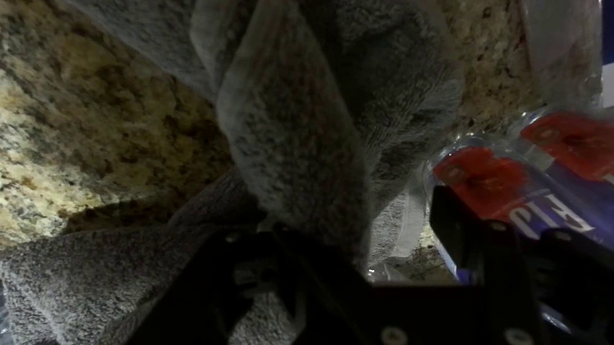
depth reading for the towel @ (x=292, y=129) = 121 millimeters
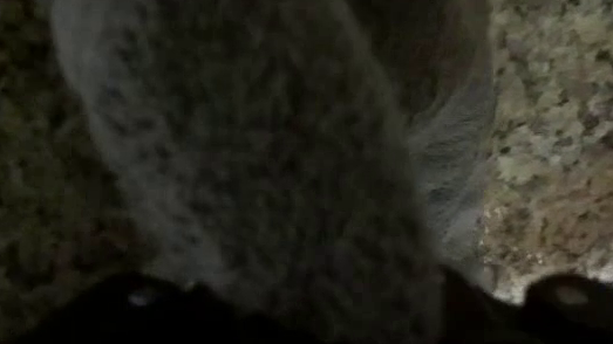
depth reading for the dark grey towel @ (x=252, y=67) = 113 millimeters
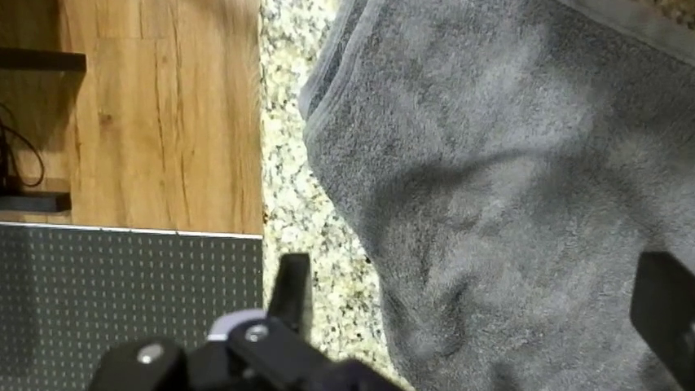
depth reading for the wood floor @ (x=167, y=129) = 1392 millimeters
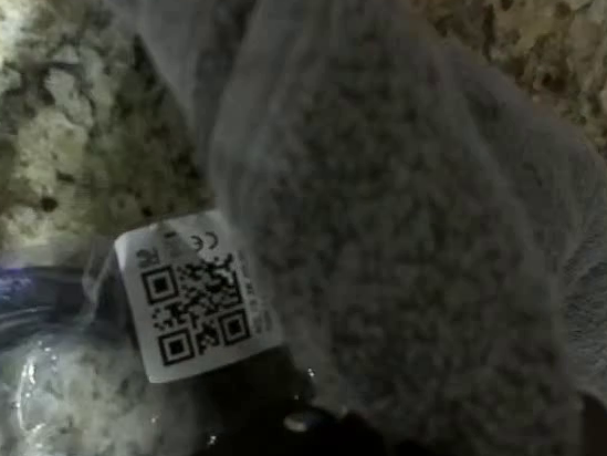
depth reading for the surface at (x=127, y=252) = 246 millimeters
